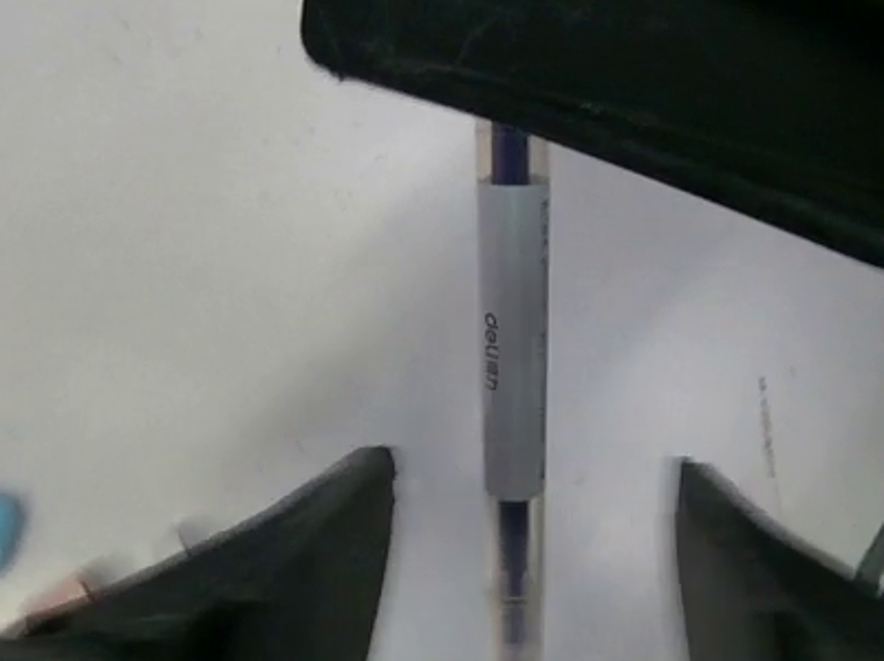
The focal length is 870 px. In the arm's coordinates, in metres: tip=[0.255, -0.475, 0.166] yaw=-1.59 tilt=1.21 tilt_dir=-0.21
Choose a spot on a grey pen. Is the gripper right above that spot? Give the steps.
Grey pen: at (510, 157)
Spot straight below the gripper: (343, 546)
Error right in the image: about -0.022 m, after correcting for the viewing angle (in raw pixels, the point is right of the landing spot)
Error up in the image: about 0.035 m
Image right, in the arm's axes = (cos(yaw), sin(yaw)) = (cos(-1.59), sin(-1.59)) = (-0.019, -1.000)
Image up, in the arm's axes = (-sin(yaw), cos(yaw)) = (1.000, -0.019)
Move = error right * image right + error up * image up = -0.022 * (-0.019, -1.000) + 0.035 * (1.000, -0.019) = (0.035, 0.021) m
Target = tip + move = (0.255, -0.475) + (0.035, 0.021) = (0.290, -0.454) m
Distance to move = sqrt(0.035^2 + 0.021^2) = 0.041 m
Lined up (within 0.02 m)? 0.041 >= 0.02, so no
